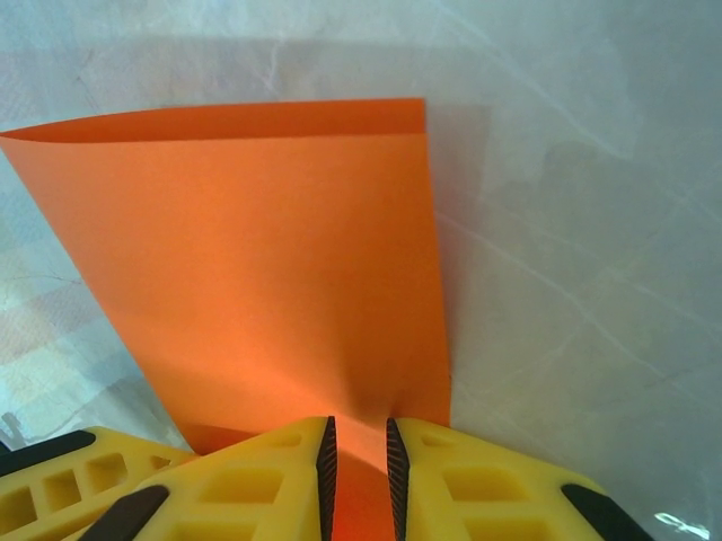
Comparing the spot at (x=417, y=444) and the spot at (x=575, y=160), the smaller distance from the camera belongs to the spot at (x=575, y=160).
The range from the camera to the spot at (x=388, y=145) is 0.062 m.
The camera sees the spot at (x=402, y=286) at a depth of 0.072 m.
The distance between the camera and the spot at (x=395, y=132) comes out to 0.061 m.
